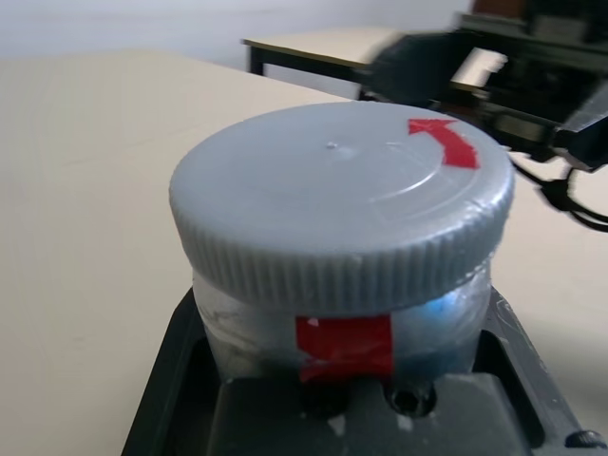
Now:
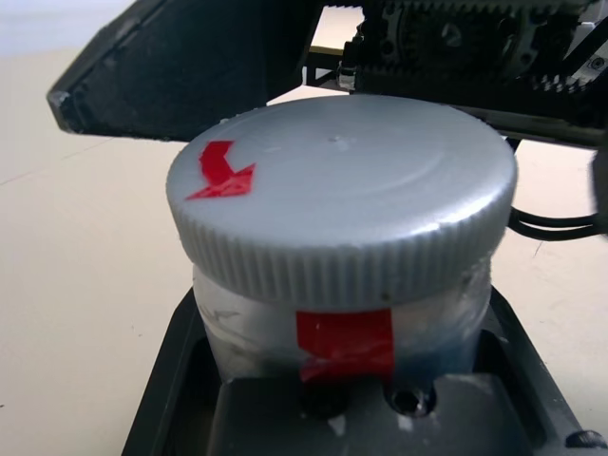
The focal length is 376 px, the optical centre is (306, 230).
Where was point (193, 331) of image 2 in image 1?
on the gripper
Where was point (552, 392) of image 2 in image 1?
on the gripper
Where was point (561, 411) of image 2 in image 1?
on the gripper
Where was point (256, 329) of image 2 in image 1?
on the gripper
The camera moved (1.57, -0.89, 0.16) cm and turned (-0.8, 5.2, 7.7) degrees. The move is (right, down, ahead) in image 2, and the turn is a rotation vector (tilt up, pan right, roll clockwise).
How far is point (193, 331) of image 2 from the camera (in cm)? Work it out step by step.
Same point in image 1: it moves with the camera, so can't triangulate
Depth by eye ≈ 8.3 cm
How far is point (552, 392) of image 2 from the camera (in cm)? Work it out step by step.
Same point in image 1: it moves with the camera, so can't triangulate
Depth by eye ≈ 6.7 cm
